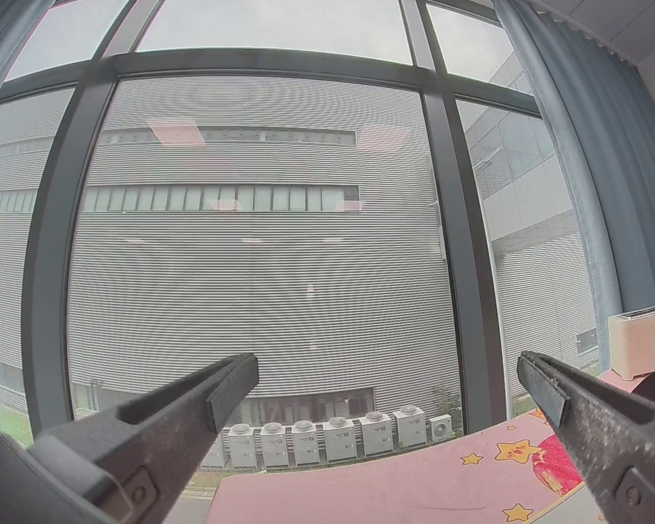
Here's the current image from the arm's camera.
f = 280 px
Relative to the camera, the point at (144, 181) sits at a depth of 86.9 cm.
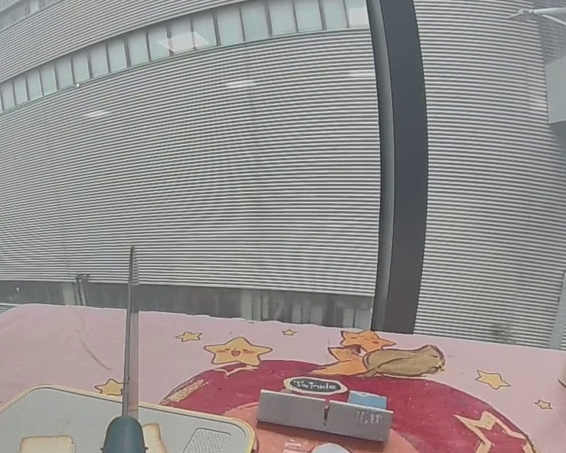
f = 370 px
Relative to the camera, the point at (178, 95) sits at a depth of 92.7 cm.
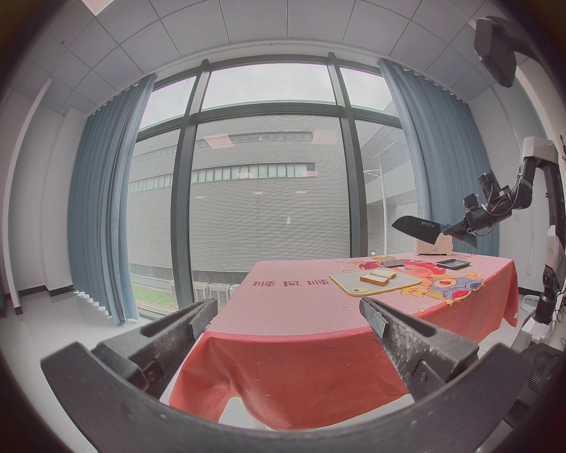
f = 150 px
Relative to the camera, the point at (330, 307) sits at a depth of 29.8 cm.
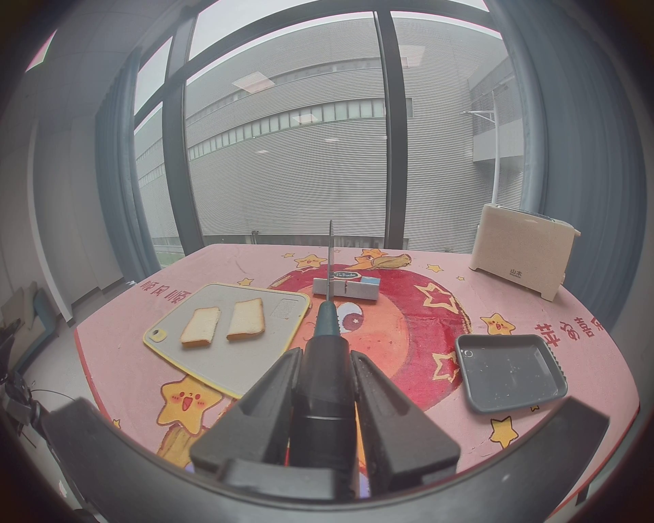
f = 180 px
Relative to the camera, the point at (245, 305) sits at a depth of 27.7 cm.
